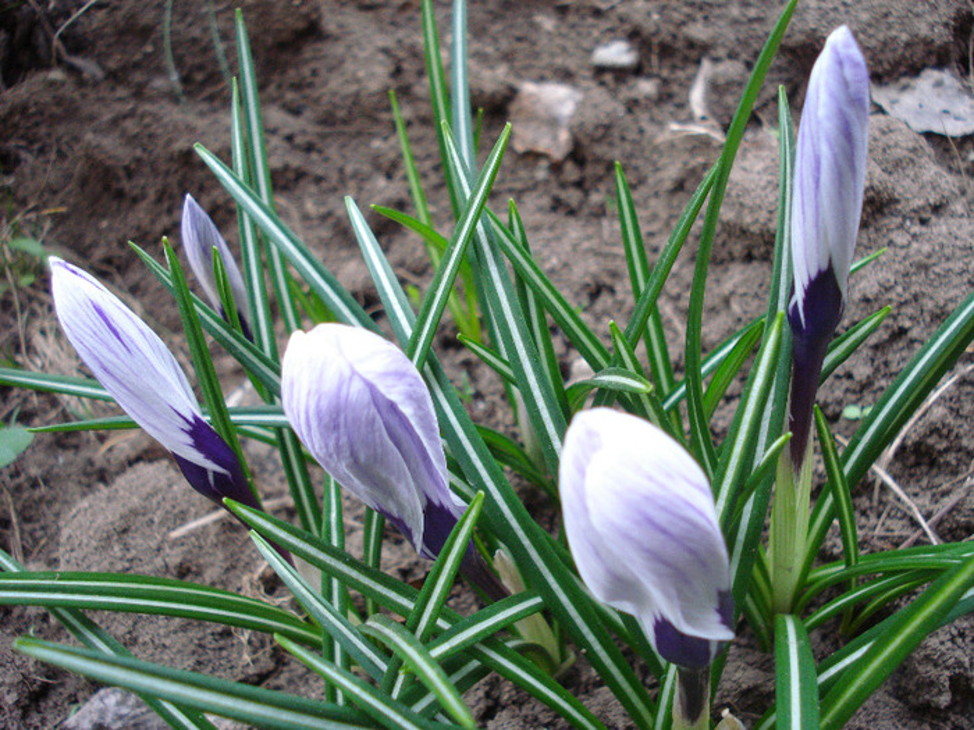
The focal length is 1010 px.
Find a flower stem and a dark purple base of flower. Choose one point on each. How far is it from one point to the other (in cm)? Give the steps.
Flower stem: pixel (789, 527), depth ≈ 22.2 cm
Dark purple base of flower: pixel (810, 352), depth ≈ 20.0 cm
Offset across the image ≈ 3.8 cm
Depth offset = 22.2 - 20.0 = 2.2 cm
Total distance = √(offset across the image² + depth offset²) = √(3.8² + 2.2²) = 4.4 cm
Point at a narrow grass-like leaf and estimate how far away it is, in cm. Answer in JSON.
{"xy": [775, 408], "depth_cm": 20.8}
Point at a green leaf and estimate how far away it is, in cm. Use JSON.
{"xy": [454, 255], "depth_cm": 21.8}
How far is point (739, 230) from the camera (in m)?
0.327
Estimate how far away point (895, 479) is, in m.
0.266
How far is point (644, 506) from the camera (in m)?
0.144
